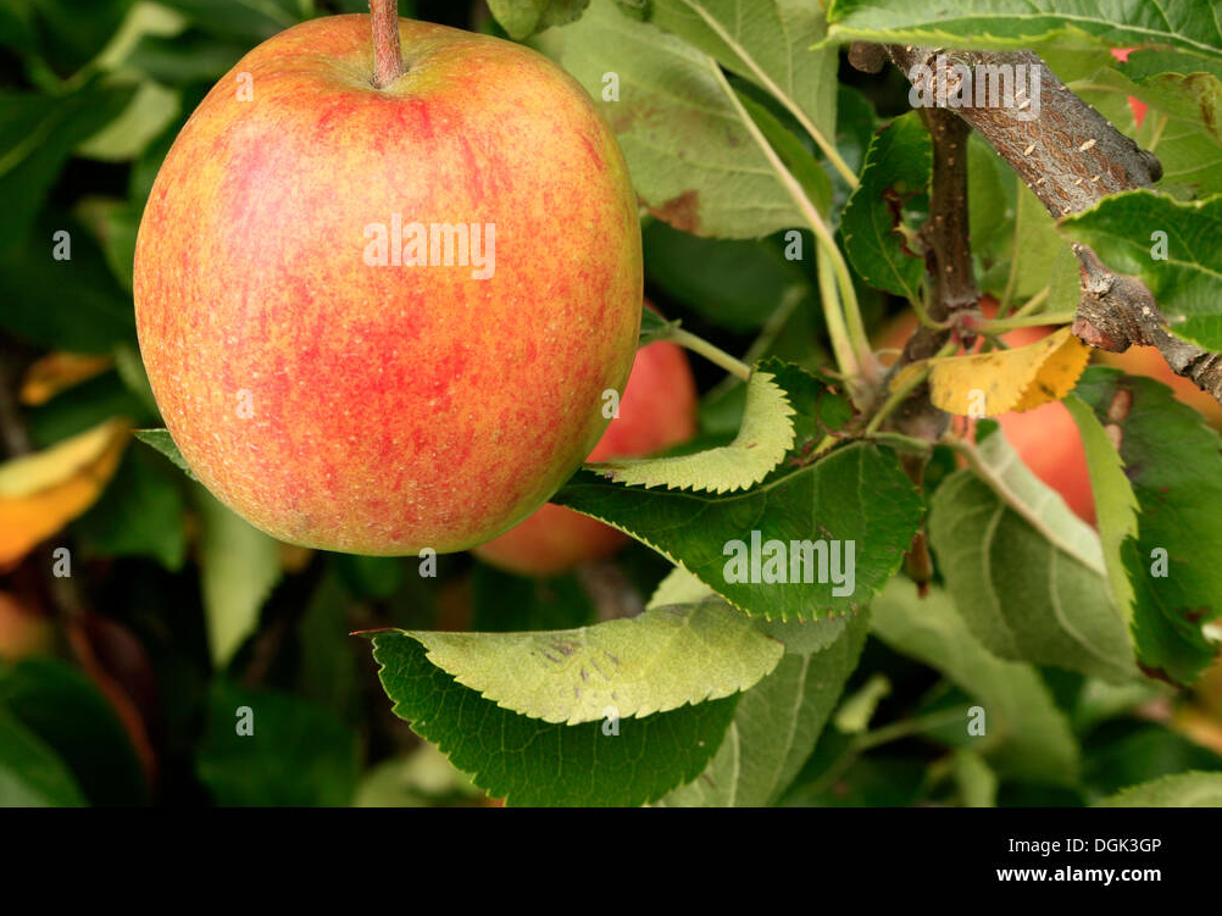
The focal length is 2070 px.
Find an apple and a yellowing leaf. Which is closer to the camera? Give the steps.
Apple: pixel (390, 287), depth ~ 27.3 cm
Yellowing leaf: pixel (6, 503), depth ~ 46.5 cm
Depths: 27.3 < 46.5
Closer: apple
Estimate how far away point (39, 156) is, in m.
0.465
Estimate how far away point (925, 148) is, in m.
0.332
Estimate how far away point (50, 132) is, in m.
0.463
